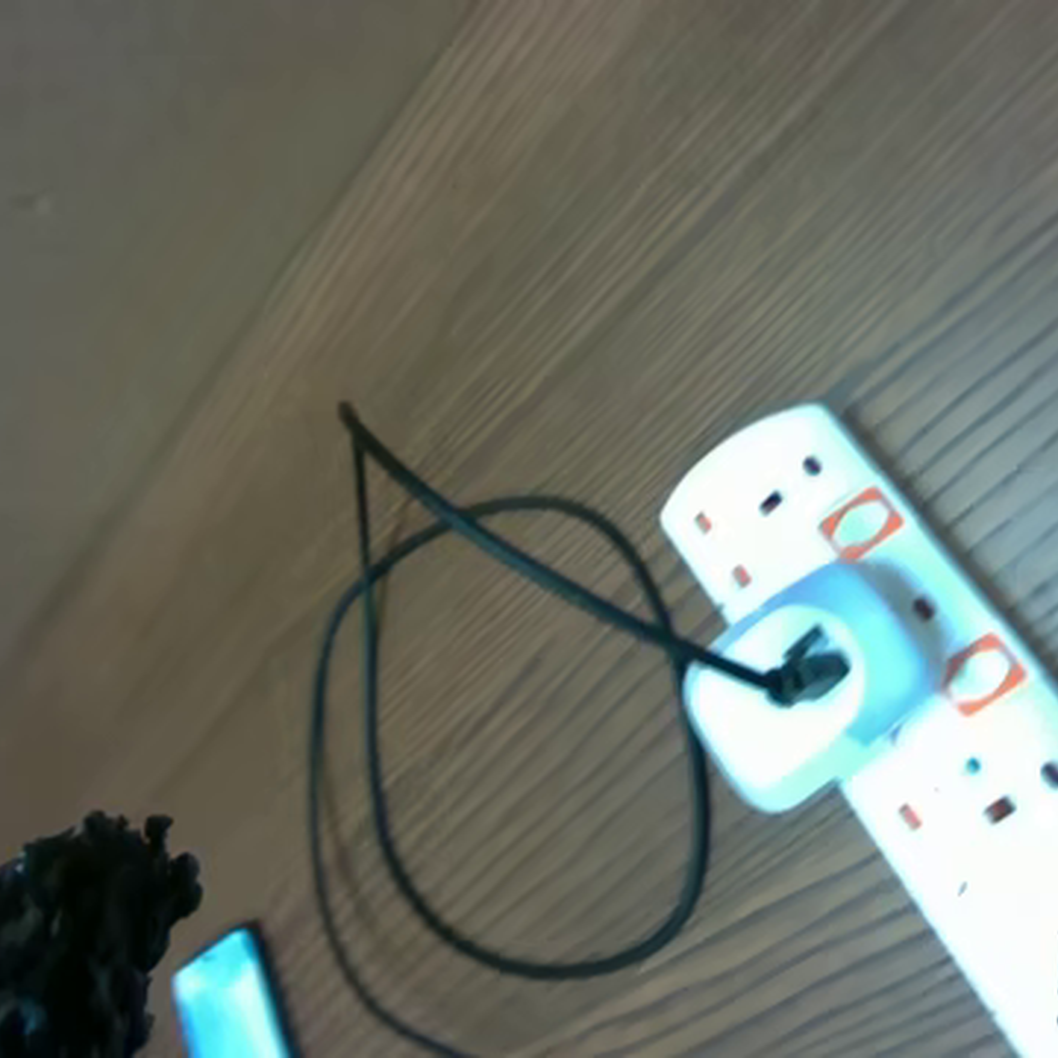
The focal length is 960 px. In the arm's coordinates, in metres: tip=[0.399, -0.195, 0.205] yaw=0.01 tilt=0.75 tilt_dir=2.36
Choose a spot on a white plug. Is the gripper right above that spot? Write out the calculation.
White plug: pixel (794, 747)
Where the gripper would land: (1026, 707)
Error right in the image ≈ -0.051 m
Error up in the image ≈ -0.011 m
Image right, in the arm's axes = (cos(yaw), sin(yaw)) = (cos(0.01), sin(0.01)) = (1.000, 0.010)
Image up, in the arm's axes = (-sin(yaw), cos(yaw)) = (-0.010, 1.000)
Move = error right * image right + error up * image up = -0.051 * (1.000, 0.010) + (-0.011) * (-0.010, 1.000) = (-0.051, -0.012) m
Target = tip + move = (0.399, -0.195) + (-0.051, -0.012) = (0.348, -0.207) m
Length of the move = sqrt((-0.051)^2 + (-0.012)^2) = 0.052 m
Lined up (within 0.02 m)? 0.052 >= 0.02, so no
